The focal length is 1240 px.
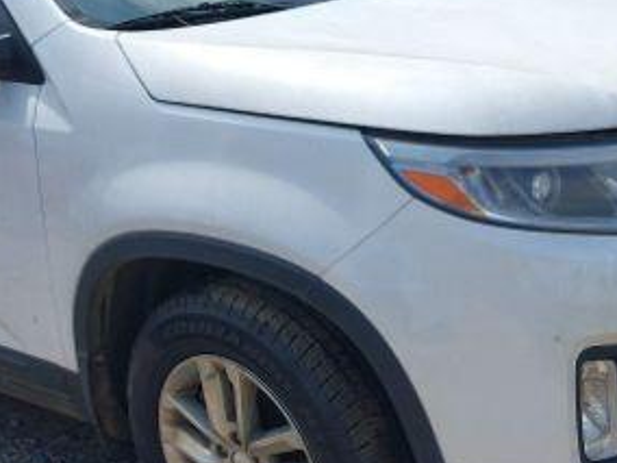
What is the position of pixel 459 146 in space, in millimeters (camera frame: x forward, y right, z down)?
(2308, 279, -157)

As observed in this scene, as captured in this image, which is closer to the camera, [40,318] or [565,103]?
[565,103]

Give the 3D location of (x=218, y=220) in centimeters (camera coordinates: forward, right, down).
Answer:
(254, -19, -2)

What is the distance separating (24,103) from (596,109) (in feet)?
4.51

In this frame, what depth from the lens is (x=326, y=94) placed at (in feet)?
8.03

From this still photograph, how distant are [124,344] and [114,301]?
16 cm

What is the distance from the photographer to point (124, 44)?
2.81m

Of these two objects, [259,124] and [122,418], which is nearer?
[259,124]

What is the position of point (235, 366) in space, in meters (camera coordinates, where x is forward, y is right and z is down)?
(2.68, -0.16, 0.29)

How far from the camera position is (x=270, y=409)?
108 inches

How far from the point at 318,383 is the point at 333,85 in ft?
1.96

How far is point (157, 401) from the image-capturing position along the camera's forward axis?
2905mm

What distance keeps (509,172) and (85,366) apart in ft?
4.15

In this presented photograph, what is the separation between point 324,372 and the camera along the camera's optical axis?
250cm

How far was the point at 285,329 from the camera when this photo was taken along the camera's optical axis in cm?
254

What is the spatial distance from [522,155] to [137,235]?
887 mm

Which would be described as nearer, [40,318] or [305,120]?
[305,120]

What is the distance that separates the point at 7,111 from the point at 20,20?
0.74 feet

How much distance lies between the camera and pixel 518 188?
229 centimetres

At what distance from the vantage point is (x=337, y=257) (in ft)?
7.82

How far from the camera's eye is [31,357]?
3.20 metres
